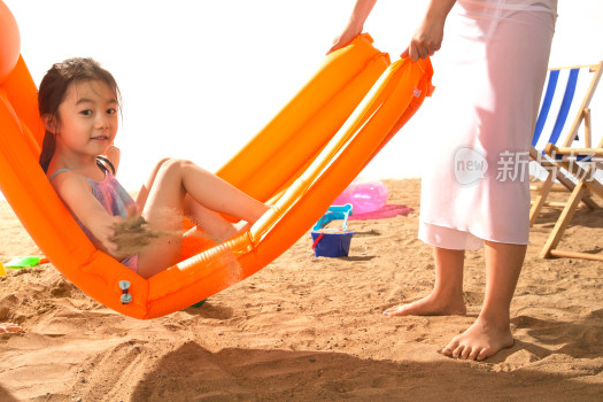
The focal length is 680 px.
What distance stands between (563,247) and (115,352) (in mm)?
2721

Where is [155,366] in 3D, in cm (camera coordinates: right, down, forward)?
(-43, 49, 200)

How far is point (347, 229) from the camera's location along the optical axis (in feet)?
13.7

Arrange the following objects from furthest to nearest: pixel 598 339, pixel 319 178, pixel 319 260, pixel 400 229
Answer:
pixel 400 229, pixel 319 260, pixel 598 339, pixel 319 178

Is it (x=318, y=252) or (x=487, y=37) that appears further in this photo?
(x=318, y=252)

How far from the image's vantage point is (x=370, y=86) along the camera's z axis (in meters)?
2.48

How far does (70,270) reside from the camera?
1.77m

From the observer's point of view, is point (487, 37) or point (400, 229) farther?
point (400, 229)

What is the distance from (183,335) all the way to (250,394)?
1.68 feet

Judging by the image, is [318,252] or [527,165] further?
[318,252]

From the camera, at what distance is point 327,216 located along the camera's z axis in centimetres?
412

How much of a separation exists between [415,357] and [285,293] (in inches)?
34.6

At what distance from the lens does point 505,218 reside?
216 cm

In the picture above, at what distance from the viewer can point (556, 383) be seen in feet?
6.60

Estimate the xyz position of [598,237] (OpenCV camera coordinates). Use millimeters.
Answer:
(1724, 206, 4121)

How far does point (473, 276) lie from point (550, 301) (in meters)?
0.43

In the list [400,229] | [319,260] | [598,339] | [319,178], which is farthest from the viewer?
[400,229]

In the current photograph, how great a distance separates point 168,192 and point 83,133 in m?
0.32

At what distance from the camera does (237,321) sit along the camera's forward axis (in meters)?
2.51

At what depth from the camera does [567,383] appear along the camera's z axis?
2015 mm

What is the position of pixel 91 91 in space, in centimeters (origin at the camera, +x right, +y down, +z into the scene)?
(-63, -33, 198)

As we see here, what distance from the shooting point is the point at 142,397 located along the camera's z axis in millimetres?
1819

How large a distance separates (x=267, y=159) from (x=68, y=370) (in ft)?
3.17
